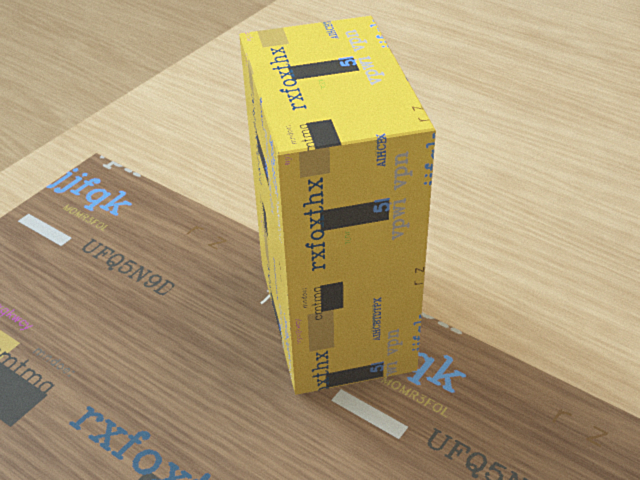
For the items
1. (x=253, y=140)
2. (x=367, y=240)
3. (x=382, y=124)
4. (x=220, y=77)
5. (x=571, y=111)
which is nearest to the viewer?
(x=382, y=124)

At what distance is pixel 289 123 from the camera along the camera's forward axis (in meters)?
0.339

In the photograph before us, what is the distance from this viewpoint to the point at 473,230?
51.2cm

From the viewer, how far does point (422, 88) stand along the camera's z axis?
624 millimetres

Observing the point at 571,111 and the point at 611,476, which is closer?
the point at 611,476

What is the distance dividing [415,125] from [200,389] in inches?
7.03

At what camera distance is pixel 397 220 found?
1.187ft

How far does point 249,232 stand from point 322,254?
155 millimetres

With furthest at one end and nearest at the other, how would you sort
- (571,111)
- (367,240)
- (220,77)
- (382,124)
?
(220,77) → (571,111) → (367,240) → (382,124)

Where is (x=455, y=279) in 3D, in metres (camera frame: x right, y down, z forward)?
(0.075, 0.022, 0.482)

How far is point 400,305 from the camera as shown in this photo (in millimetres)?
398

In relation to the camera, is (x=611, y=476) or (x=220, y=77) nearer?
(x=611, y=476)

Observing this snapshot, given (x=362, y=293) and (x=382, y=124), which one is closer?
(x=382, y=124)

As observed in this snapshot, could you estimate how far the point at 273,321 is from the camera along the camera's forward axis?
46.1 cm

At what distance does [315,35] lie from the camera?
38.9 cm

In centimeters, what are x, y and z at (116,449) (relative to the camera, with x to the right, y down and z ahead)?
(-9.5, 9.8, 40.5)

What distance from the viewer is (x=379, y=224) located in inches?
14.22

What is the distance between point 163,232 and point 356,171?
208 millimetres

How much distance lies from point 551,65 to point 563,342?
27.1cm

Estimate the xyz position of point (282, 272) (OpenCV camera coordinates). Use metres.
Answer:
(-0.017, 0.014, 0.383)

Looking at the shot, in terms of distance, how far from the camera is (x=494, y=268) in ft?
1.601

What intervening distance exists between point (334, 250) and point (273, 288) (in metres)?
0.087
